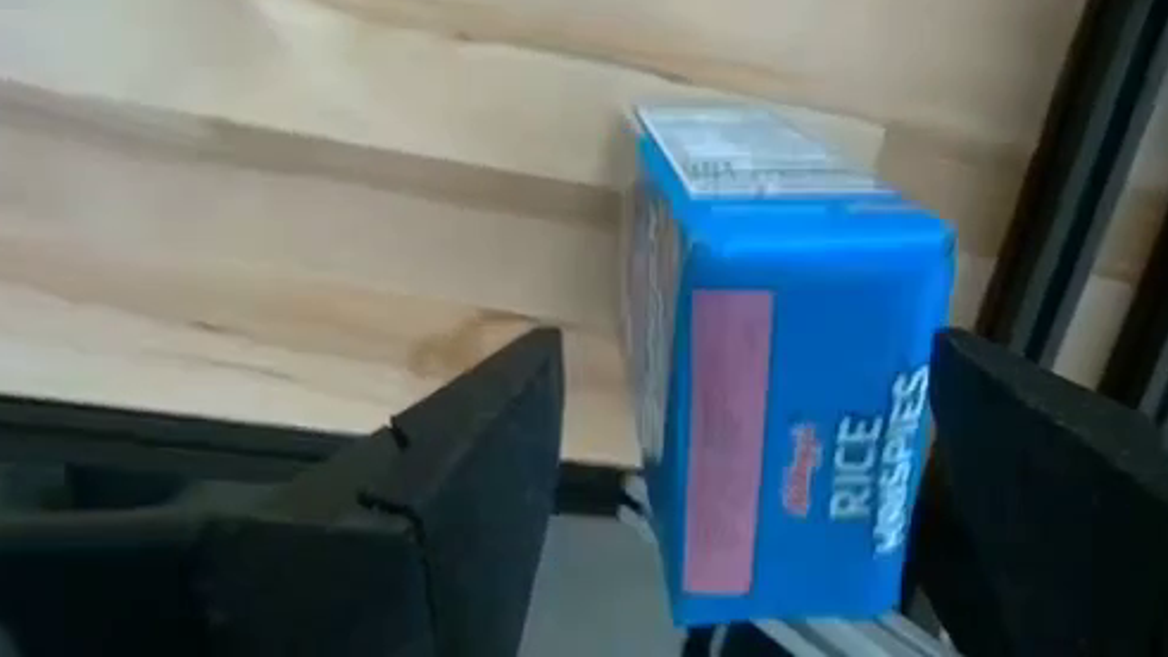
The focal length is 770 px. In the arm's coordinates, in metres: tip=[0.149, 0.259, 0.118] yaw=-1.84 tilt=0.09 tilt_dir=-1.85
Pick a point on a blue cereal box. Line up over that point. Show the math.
Blue cereal box: at (781, 384)
Going straight down, the gripper lands at: (749, 326)
Offset right in the picture ≈ 0.005 m
Offset up in the picture ≈ -0.010 m
Picture right, in the arm's axes = (cos(yaw), sin(yaw)) = (cos(-1.84), sin(-1.84)) = (-0.266, -0.964)
Picture up, in the arm's axes = (-sin(yaw), cos(yaw)) = (0.964, -0.266)
Move = offset right × picture right + offset up × picture up = 0.005 × (-0.266, -0.964) + (-0.010) × (0.964, -0.266) = (-0.011, -0.002) m
Goal = tip + move = (0.149, 0.259) + (-0.011, -0.002) = (0.138, 0.257) m
Distance to move = √((-0.011)² + (-0.002)²) = 0.011 m
Lined up already (within 0.02 m)? 0.011 < 0.02, so yes
